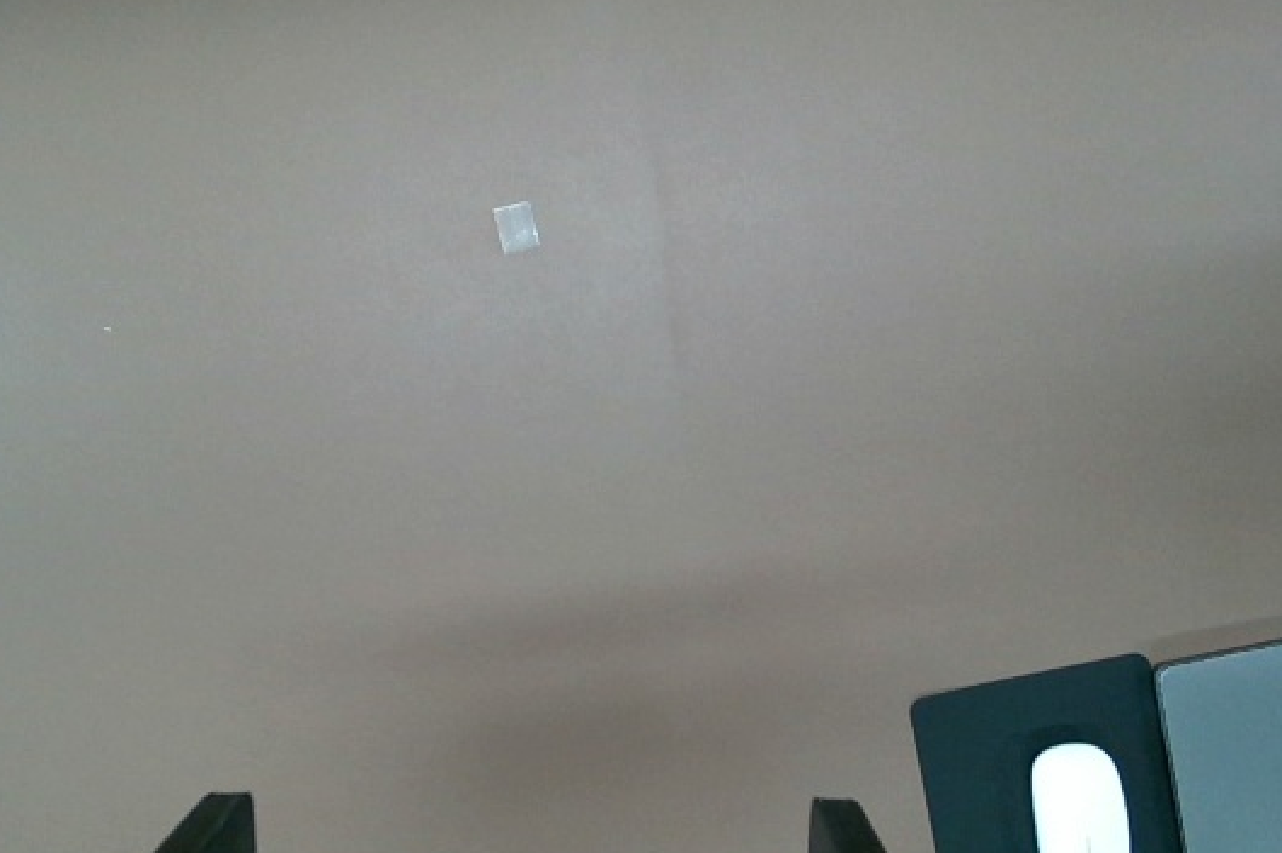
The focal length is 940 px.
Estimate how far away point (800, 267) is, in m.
0.604
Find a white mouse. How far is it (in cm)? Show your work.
Pixel: (1079, 820)
Edge pixels: (1034, 829), (1128, 818)
Apparent span = sqrt((1128 - 1034)**2 + (829 - 818)**2) = 95 px
Actual span ~ 6.2 cm
Depth = focal length * actual span / apparent span = 940 * 6.2 / 95 = 61.3 cm
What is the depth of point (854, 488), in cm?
61.6
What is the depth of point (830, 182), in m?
0.598
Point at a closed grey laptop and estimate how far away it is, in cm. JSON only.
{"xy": [1266, 791], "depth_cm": 62.0}
